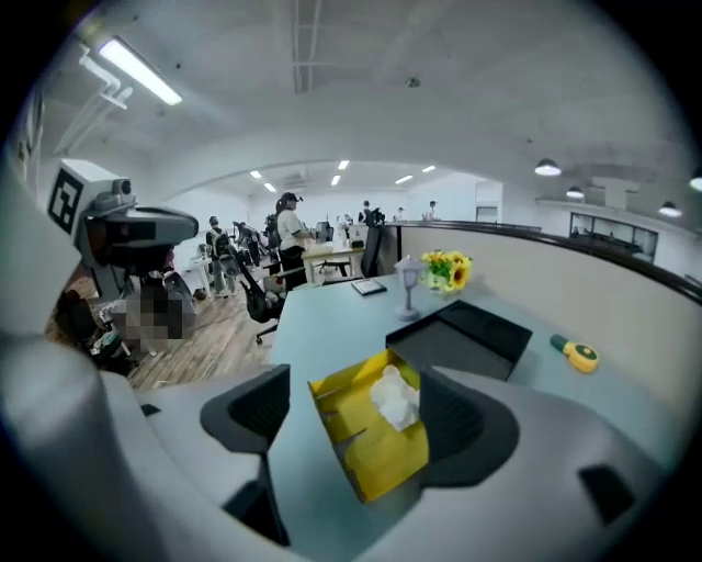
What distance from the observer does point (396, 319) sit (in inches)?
19.20

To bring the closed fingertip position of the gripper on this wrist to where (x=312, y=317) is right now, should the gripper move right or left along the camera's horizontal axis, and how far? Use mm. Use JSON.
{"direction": "left", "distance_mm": 127}

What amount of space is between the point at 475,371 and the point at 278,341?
461 mm

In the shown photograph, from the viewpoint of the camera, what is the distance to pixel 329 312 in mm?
566

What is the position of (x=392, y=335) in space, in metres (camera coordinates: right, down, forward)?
(0.079, 0.104, 0.311)

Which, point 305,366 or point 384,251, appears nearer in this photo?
point 305,366

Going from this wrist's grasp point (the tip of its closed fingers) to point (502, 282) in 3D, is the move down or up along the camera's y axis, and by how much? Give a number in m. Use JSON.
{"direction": "up", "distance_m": 0.053}

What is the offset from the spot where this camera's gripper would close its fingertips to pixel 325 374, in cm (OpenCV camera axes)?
(-4.9, 13.9, 21.0)

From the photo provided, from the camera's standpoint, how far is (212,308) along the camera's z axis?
236.1 cm

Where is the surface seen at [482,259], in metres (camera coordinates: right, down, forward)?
(0.553, -0.098, 0.594)

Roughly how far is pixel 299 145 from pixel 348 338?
114.50 inches

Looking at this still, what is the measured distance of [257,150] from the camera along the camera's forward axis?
1.933 metres

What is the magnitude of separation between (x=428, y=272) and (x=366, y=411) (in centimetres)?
53.9

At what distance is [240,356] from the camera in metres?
1.358

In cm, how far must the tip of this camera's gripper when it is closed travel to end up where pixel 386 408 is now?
17.9

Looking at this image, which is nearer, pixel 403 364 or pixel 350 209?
pixel 403 364

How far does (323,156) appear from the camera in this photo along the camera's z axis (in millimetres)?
2213

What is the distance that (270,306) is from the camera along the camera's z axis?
4.142 feet

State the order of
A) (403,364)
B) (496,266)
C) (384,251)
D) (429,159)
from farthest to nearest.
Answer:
1. (429,159)
2. (384,251)
3. (496,266)
4. (403,364)

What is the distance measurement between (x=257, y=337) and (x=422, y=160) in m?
3.768

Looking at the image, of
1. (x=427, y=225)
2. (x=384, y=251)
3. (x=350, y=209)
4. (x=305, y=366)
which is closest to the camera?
(x=305, y=366)

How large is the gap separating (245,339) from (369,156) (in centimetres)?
319.3

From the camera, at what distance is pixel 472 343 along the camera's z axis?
10.76 inches

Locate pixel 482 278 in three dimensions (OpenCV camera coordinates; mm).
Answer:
(564, -19, 608)

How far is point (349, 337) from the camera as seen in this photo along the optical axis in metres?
0.429

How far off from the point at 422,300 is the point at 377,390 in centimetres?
42.5

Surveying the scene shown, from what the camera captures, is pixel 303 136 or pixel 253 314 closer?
pixel 253 314
